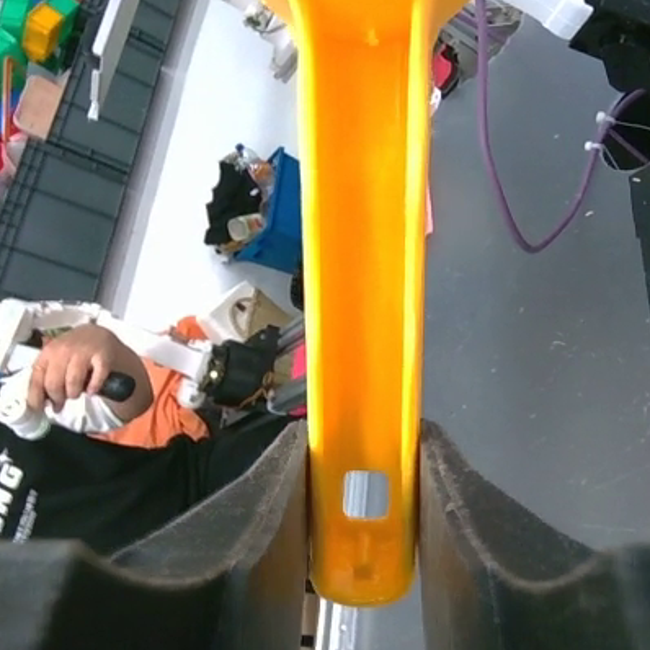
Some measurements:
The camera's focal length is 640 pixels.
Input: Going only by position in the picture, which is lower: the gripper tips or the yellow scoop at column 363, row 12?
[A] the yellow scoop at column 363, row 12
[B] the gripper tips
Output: B
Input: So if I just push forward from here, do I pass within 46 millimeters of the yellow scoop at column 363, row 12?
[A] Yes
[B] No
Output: B
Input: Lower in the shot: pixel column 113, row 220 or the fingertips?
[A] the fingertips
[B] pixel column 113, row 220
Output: A
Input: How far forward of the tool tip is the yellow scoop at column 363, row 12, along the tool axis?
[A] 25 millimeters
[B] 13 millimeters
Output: A
